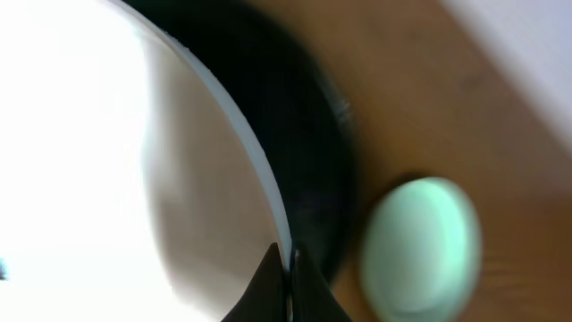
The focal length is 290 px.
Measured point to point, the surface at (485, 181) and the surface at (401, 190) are 186 mm apart.
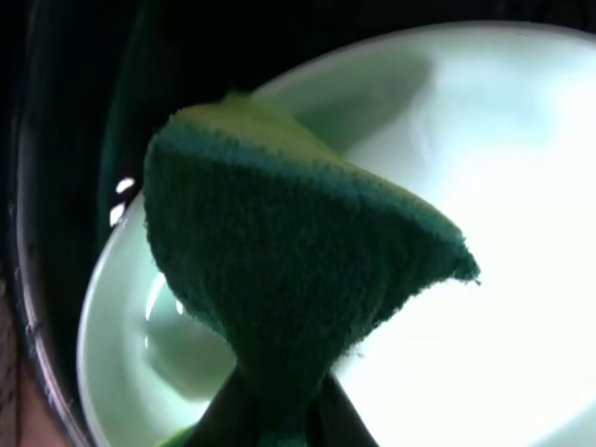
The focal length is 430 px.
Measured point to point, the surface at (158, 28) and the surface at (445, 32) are 63 mm apart.
